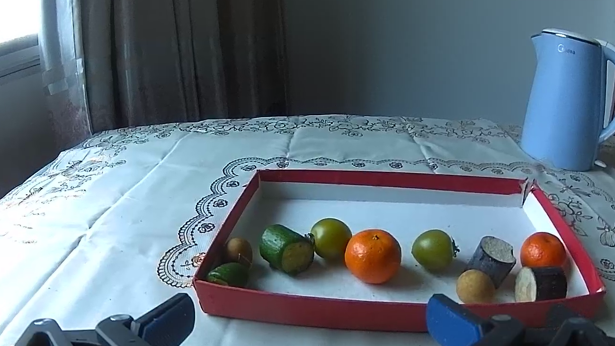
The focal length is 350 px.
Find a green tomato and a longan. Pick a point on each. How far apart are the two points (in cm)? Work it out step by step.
Green tomato: pixel (331, 237), depth ≈ 28.7 cm
Longan: pixel (240, 250), depth ≈ 27.7 cm
Difference in the image plane ≈ 7.4 cm
Depth difference = 28.7 - 27.7 = 1.0 cm
Total distance = √(difference in the image plane² + depth difference²) = √(7.4² + 1.0²) = 7.5 cm
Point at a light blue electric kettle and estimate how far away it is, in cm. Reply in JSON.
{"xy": [568, 100], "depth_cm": 44.1}
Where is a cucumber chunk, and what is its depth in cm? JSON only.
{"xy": [286, 249], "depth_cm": 27.2}
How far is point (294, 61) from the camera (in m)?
1.321
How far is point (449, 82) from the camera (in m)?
1.118
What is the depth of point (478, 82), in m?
1.071
